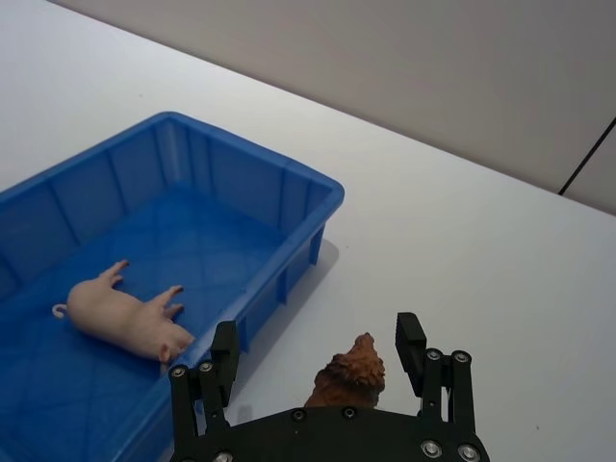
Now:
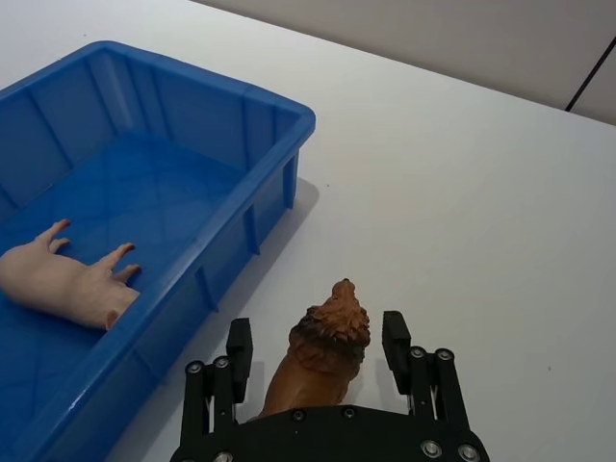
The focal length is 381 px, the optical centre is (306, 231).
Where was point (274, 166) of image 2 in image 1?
[310, 232]
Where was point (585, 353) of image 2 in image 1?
[570, 417]
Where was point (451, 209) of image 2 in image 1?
[455, 276]
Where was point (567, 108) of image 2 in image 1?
[560, 192]
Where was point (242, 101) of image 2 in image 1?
[282, 172]
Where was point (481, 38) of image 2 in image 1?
[486, 127]
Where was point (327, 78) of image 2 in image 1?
[350, 149]
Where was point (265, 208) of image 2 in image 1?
[295, 264]
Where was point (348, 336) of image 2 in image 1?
[369, 381]
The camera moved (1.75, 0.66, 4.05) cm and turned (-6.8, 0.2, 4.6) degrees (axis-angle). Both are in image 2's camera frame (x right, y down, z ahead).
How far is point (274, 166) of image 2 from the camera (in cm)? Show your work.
Match in image 1: (310, 232)
Lens distortion: small
Corrected for the turn = (310, 232) rotated by (6.8, -0.2, -4.6) degrees = (307, 186)
Parallax in x = 307 - 274 = 33 px
Pixels from centre = 307 - 306 = 1 px
Depth = (focal length * move right - pixels from centre * move ahead) / parallax = (381 * 1.75 - 1 * 4.05) / 33 = (666.75 - 4.05) / 33 = 662.7 / 33 = 20.1 cm
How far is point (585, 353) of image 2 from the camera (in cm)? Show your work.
Match in image 1: (570, 417)
Lens distortion: small
Corrected for the turn = (570, 417) rotated by (6.8, -0.2, -4.6) degrees = (568, 343)
Parallax in x = 568 - 585 = -17 px
Pixels from centre = 568 - 306 = 262 px
Depth = (focal length * move right - pixels from centre * move ahead) / parallax = (381 * 1.75 - 262 * 4.05) / (-17) = (666.75 - 1061.1) / (-17) = -394.35 / (-17) = 23.2 cm
